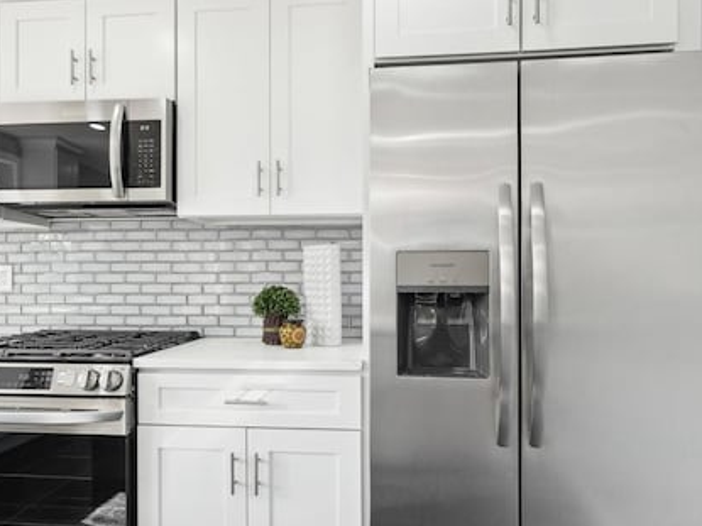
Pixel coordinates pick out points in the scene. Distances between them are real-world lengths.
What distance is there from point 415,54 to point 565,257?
2.79ft

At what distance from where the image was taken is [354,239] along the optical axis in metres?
2.82

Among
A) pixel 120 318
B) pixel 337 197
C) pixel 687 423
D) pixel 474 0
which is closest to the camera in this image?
pixel 687 423

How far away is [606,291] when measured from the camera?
69.4 inches

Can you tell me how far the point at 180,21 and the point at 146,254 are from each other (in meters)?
1.04

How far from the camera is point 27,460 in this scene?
2.18 meters

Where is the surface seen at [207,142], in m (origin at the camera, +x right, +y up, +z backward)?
(-0.58, 0.48, -2.55)

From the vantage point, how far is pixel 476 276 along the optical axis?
1.81 meters

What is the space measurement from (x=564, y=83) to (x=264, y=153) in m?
1.19

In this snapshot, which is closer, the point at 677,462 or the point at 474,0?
the point at 677,462

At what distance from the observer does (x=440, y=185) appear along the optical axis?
6.04 feet

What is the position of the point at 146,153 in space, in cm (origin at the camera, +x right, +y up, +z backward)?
(-81, 44, -250)

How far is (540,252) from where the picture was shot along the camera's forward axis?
176 centimetres

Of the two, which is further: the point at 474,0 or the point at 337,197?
the point at 337,197

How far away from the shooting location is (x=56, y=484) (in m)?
2.17

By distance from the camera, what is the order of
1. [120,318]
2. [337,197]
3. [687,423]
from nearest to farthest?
1. [687,423]
2. [337,197]
3. [120,318]

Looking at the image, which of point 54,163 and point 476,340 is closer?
point 476,340

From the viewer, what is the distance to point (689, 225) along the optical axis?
1743 mm

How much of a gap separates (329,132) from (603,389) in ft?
4.55

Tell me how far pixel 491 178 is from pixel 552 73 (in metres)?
0.34

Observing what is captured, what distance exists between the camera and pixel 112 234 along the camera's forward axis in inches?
116

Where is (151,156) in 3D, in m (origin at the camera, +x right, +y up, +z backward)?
(-0.79, 0.42, -2.50)

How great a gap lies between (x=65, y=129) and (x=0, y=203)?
43cm
